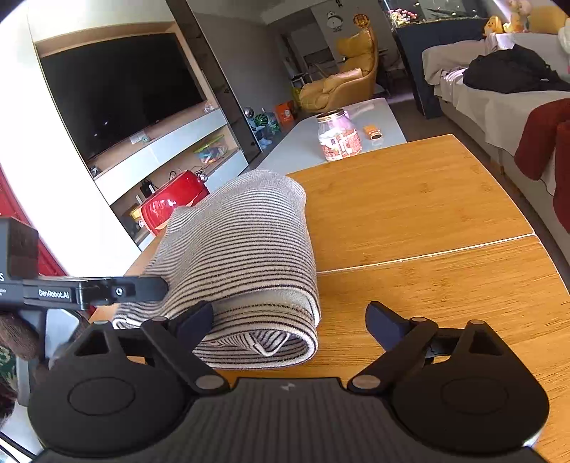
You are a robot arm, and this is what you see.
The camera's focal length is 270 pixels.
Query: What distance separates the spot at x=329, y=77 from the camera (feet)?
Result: approx. 6.8ft
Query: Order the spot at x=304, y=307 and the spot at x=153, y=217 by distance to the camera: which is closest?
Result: the spot at x=304, y=307
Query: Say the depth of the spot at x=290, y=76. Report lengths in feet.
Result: approx. 17.5ft
